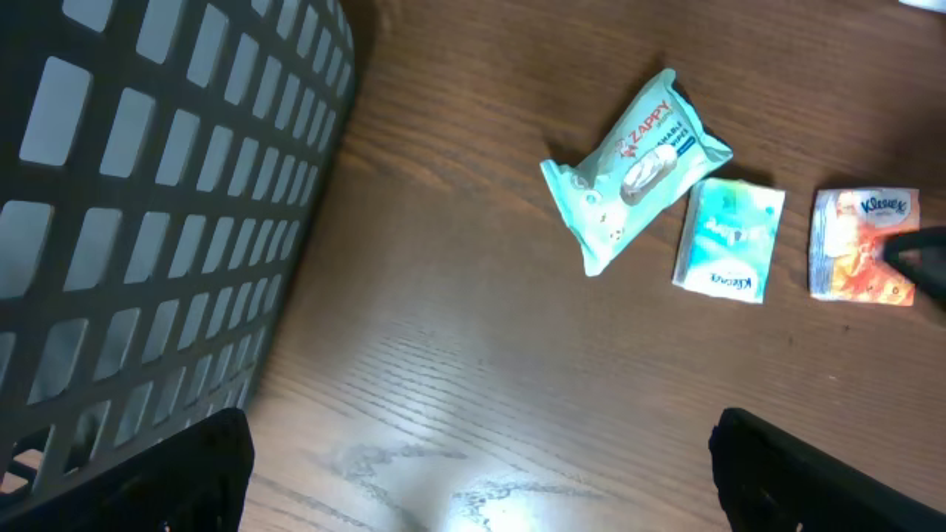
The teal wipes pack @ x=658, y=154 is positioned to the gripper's right.
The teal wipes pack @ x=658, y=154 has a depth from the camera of 11.7 inches.
